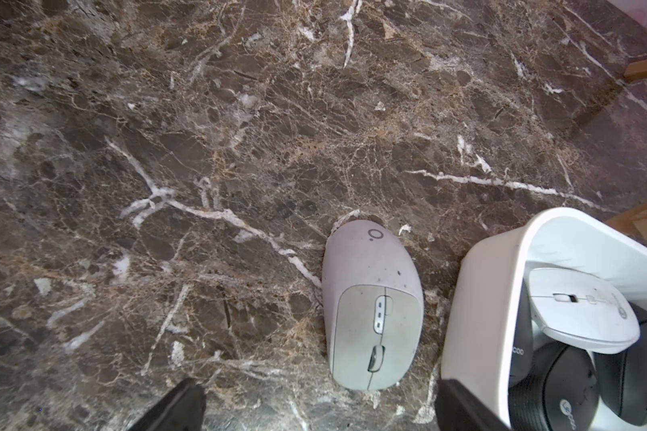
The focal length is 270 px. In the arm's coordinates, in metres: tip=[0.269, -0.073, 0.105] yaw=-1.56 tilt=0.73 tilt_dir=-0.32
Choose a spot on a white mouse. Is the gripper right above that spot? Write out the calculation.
White mouse: at (581, 312)
Going straight down, the gripper lands at: (281, 349)
Offset right in the picture ≈ 0.227 m
Offset up in the picture ≈ 0.022 m
Picture right, in the arm's axes = (cos(yaw), sin(yaw)) = (cos(-1.56), sin(-1.56)) = (0.011, -1.000)
Picture up, in the arm's axes = (-sin(yaw), cos(yaw)) = (1.000, 0.011)
Move = offset right × picture right + offset up × picture up = 0.227 × (0.011, -1.000) + 0.022 × (1.000, 0.011) = (0.024, -0.227) m
Target = tip + move = (0.269, -0.073) + (0.024, -0.227) = (0.293, -0.300) m
Distance to move = √(0.024² + (-0.227)²) = 0.228 m
Lined up (within 0.02 m)? 0.228 ≥ 0.02, so no
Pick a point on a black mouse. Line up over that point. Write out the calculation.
Black mouse: at (632, 372)
Going straight down, the gripper lands at: (281, 349)
Offset right in the picture ≈ 0.290 m
Offset up in the picture ≈ -0.024 m
Picture right, in the arm's axes = (cos(yaw), sin(yaw)) = (cos(-1.56), sin(-1.56)) = (0.011, -1.000)
Picture up, in the arm's axes = (-sin(yaw), cos(yaw)) = (1.000, 0.011)
Move = offset right × picture right + offset up × picture up = 0.290 × (0.011, -1.000) + (-0.024) × (1.000, 0.011) = (-0.021, -0.290) m
Target = tip + move = (0.269, -0.073) + (-0.021, -0.290) = (0.248, -0.363) m
Distance to move = √((-0.021)² + (-0.290)²) = 0.291 m
Lined up already (within 0.02 m)? 0.291 ≥ 0.02, so no
